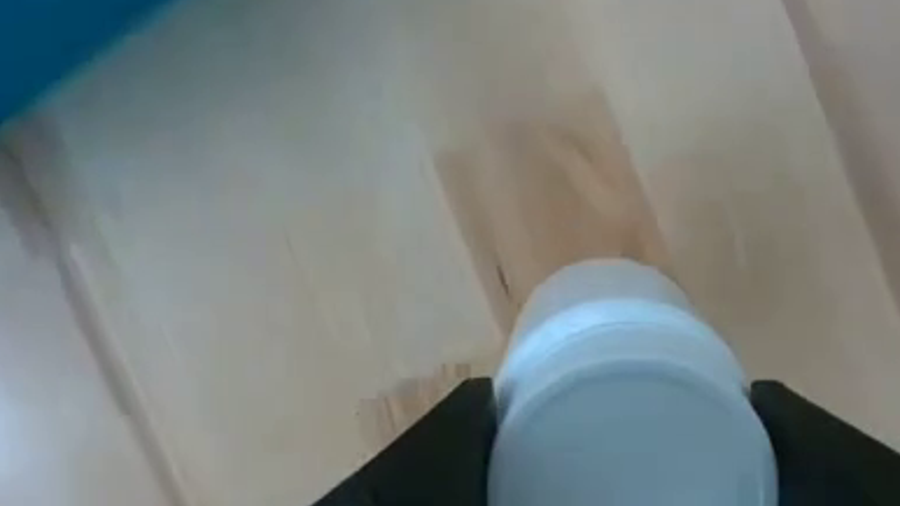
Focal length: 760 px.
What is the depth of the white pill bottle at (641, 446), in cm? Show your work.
Real size ≈ 3.2 cm
Edges: (495, 446), (770, 446)
Apparent size = 770 − 495 = 275 px
Distance from the camera = focal length × real size ÷ apparent size = 760 × 3.2 ÷ 275 = 8.8 cm
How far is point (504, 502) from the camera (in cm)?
8.8
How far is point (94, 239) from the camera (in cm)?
17.8
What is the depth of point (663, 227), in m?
0.168
